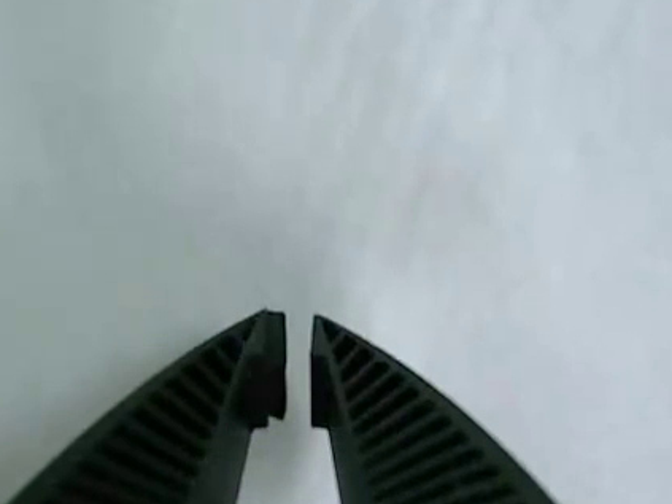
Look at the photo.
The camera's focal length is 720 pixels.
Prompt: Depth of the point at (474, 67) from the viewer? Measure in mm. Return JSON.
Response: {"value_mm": 146}

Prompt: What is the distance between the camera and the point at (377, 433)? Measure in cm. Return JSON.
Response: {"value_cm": 10.0}

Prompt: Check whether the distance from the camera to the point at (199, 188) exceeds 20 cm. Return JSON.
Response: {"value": false}

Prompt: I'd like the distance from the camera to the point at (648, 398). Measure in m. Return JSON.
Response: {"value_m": 0.138}

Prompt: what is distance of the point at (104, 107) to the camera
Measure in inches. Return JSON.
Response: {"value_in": 6.2}

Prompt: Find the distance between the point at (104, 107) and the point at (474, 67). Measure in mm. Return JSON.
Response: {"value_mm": 80}

